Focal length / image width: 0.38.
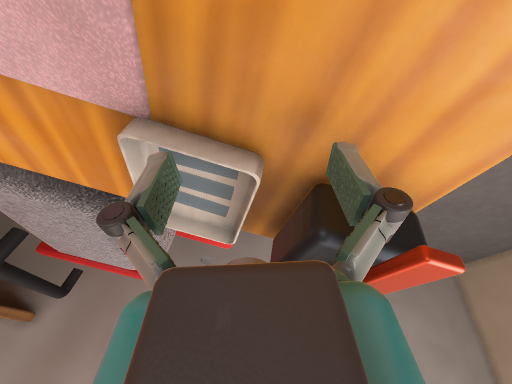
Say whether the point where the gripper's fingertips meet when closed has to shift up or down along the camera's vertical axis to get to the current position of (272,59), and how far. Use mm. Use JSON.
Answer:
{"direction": "up", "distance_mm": 56}

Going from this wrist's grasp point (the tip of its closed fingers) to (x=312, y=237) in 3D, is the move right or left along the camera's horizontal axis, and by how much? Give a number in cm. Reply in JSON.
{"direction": "right", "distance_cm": 4.4}

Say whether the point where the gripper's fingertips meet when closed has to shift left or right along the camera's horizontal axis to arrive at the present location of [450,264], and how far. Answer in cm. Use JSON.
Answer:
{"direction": "right", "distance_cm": 9.9}

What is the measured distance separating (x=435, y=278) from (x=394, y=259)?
2.1 cm

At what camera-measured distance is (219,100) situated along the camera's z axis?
5.69 inches

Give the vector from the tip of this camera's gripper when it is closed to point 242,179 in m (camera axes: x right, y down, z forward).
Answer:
(-0.011, 0.007, 0.065)

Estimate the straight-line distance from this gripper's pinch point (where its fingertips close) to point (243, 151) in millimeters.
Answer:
36

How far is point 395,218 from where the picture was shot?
0.089 m

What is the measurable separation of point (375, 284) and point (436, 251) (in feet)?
0.148

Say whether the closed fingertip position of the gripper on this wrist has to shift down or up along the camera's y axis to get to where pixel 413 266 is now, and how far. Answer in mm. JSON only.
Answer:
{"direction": "down", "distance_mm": 58}

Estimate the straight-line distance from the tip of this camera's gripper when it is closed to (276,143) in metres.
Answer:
0.039

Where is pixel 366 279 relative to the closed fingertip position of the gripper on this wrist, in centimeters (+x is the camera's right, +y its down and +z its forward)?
(7.5, 7.7, 0.6)

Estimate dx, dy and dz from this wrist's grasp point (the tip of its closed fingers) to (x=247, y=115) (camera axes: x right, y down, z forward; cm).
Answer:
(-0.4, -3.5, 1.5)

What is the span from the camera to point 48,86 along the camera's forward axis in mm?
156

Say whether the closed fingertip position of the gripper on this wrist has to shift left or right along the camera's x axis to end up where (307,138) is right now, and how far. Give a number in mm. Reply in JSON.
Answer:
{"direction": "right", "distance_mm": 40}

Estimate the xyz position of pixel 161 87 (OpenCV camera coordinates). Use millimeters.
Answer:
(-64, -71, 145)

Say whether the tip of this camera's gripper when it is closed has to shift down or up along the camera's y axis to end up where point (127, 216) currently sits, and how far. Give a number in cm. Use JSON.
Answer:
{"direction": "down", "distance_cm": 2.9}

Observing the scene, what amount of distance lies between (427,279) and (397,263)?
1.8 centimetres

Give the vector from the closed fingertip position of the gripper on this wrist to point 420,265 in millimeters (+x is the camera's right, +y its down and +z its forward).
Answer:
(86, 56, -27)

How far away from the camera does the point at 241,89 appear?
136mm
